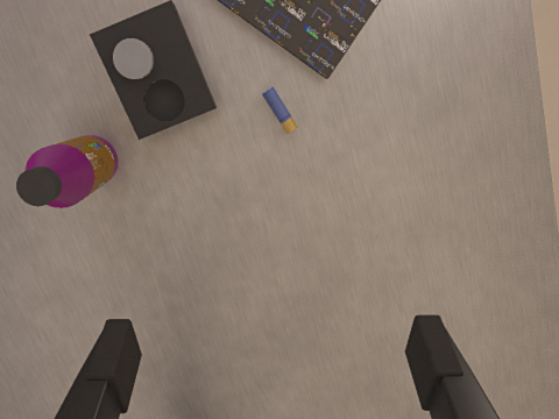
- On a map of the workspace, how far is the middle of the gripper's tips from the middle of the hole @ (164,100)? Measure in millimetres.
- roughly 107 millimeters
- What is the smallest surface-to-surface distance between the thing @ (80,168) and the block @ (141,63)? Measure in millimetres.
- roughly 35 millimeters
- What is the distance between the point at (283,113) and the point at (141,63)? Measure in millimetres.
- roughly 149 millimeters
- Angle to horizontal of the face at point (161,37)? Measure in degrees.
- roughly 0 degrees
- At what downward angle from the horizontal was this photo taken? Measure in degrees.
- roughly 74 degrees
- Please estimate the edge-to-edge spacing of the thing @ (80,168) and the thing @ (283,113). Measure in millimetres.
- roughly 169 millimeters
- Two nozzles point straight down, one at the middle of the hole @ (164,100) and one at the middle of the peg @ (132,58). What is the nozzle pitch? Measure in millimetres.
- roughly 47 millimeters
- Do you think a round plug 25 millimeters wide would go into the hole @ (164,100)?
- yes
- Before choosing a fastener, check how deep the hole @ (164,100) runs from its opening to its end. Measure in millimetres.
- roughly 8 millimeters
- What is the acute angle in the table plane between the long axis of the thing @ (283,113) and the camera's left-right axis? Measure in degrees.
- roughly 58 degrees
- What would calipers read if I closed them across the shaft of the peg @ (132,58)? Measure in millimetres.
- roughly 37 millimeters
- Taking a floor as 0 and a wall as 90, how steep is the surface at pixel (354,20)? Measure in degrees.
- roughly 0 degrees
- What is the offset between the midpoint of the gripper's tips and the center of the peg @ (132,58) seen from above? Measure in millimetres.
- roughly 153 millimeters
